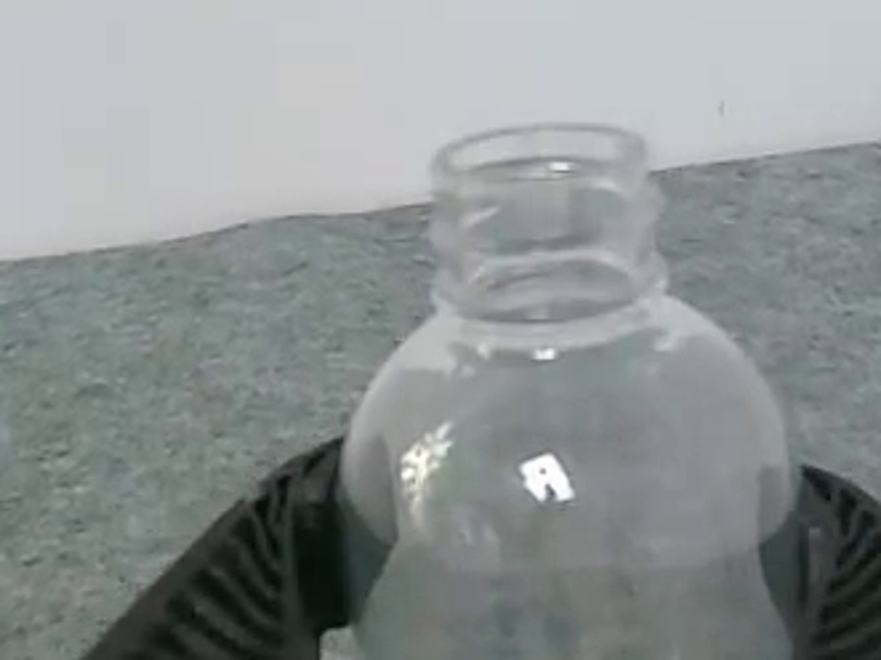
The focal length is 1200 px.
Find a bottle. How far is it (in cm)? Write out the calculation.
Position in the image: (570, 480)
Edge pixels: (342, 498), (797, 498)
Size in pixels = 797 − 342 = 455 px
True size ≈ 4.4 cm
Distance from the camera = focal length × true size / size in pixels = 1200 × 4.4 / 455 = 11.6 cm
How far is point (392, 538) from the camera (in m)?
0.112
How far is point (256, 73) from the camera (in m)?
0.496
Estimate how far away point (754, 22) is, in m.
0.578
